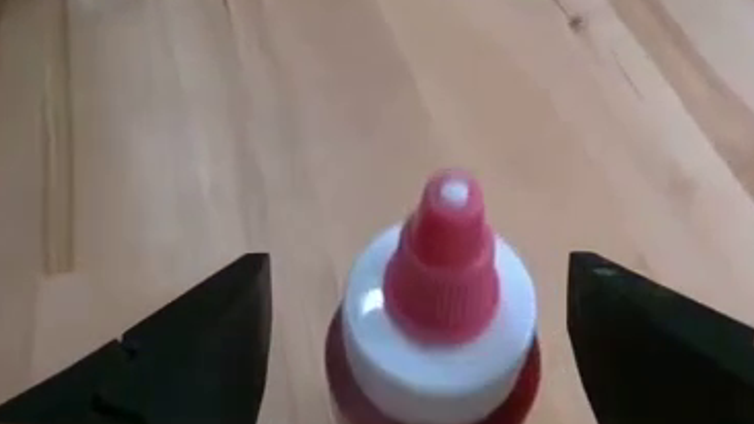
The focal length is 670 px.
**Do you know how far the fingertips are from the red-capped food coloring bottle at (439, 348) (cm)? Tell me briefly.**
About 2.4 cm from the red-capped food coloring bottle at (439, 348).

